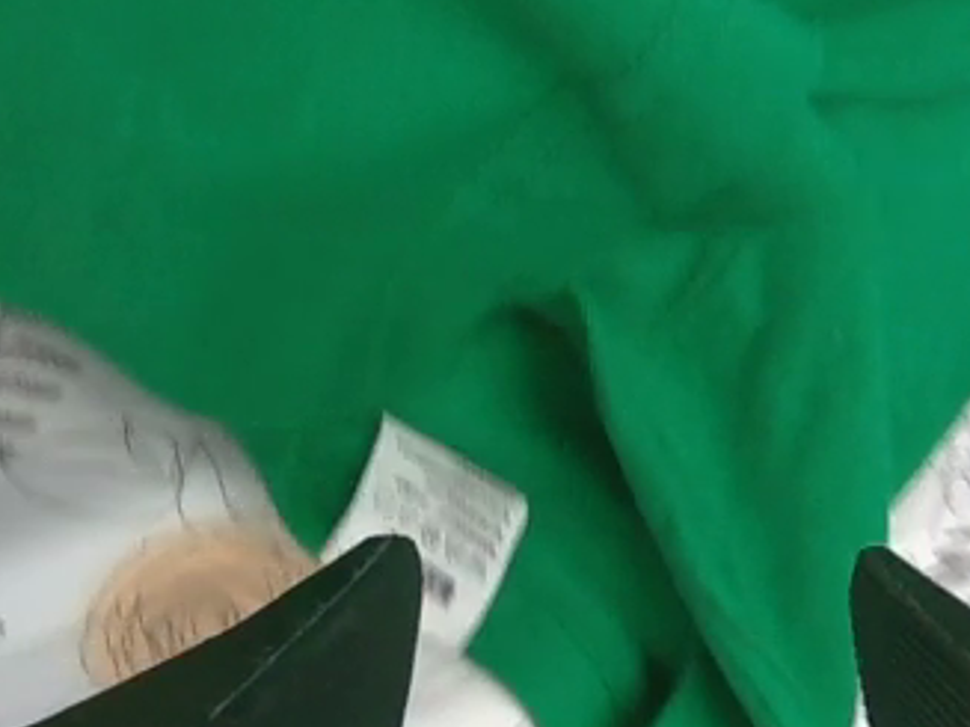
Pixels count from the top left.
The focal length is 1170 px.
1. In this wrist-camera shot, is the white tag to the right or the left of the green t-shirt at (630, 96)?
left
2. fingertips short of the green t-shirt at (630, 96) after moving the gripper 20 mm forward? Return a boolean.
true
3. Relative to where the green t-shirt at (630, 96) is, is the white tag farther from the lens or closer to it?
farther
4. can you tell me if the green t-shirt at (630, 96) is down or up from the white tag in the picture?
up
